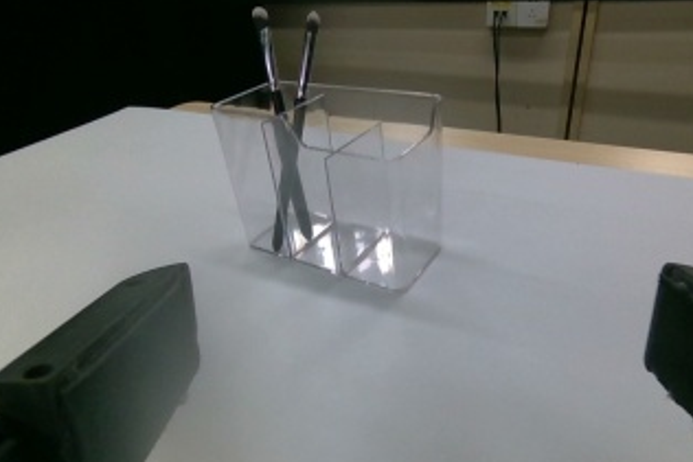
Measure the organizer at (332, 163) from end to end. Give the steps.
Physical size ≈ 13.2 cm
Edge pixels: (233, 186), (439, 186)
Apparent size = 439 − 233 = 206 px
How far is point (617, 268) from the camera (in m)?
0.28
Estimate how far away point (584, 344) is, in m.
0.24
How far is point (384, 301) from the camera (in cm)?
27.8
